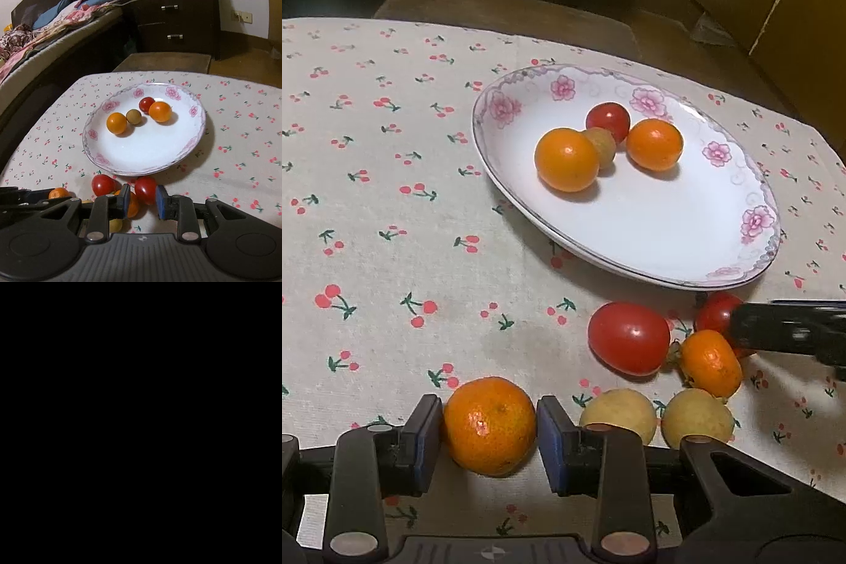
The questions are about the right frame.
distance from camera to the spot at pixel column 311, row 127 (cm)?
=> approximately 23.7 centimeters
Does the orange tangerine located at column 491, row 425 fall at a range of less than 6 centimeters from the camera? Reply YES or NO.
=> NO
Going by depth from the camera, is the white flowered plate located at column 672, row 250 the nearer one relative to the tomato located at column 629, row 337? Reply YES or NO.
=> NO
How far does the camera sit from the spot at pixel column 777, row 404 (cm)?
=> approximately 22.4 centimeters
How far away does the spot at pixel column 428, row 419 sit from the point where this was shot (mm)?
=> approximately 122 millimeters
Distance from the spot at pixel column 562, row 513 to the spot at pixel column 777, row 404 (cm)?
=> approximately 13.4 centimeters
